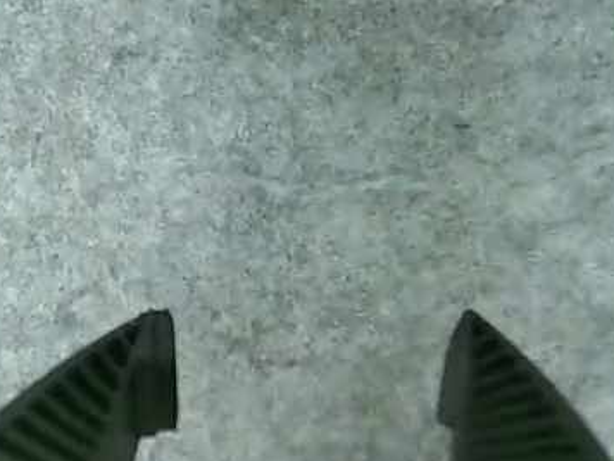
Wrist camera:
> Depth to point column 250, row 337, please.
Depth: 212 mm.
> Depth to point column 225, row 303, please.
Depth: 208 mm.
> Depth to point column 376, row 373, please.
Depth: 219 mm.
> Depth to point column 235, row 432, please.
Depth: 218 mm.
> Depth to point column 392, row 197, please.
Depth: 207 mm.
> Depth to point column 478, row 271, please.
Depth: 215 mm.
